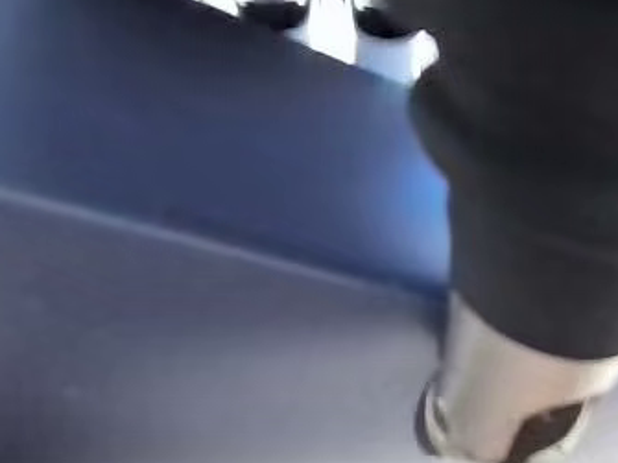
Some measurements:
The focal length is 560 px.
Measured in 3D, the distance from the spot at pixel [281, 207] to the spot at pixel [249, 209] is 0.5 centimeters.
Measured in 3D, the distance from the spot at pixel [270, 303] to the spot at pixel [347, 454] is 6.0 centimeters.
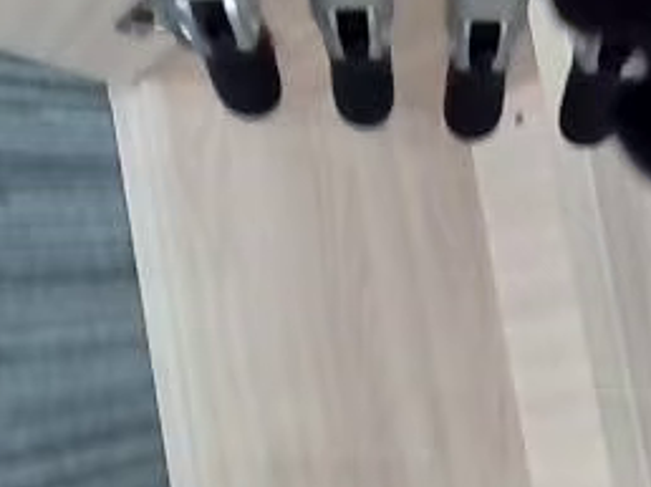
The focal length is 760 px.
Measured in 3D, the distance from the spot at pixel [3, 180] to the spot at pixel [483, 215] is 42.4 centimeters.
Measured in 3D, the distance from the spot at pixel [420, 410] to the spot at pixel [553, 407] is 13.2 centimeters.
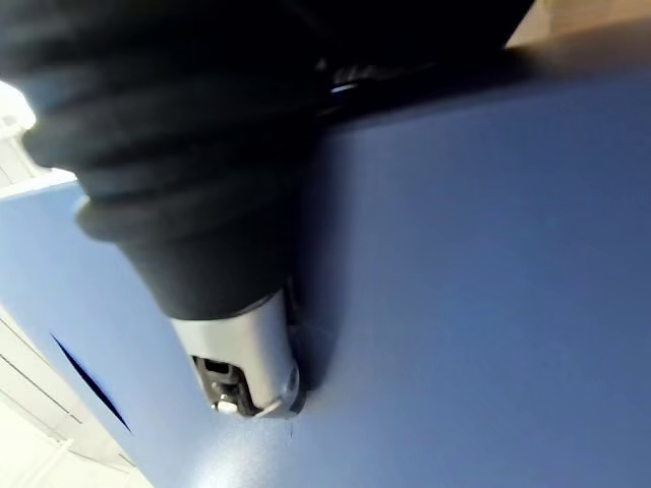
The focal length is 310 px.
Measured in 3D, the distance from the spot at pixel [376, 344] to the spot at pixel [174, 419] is 14.3 centimeters.
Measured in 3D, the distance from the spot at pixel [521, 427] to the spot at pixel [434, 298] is 4.4 centimeters.
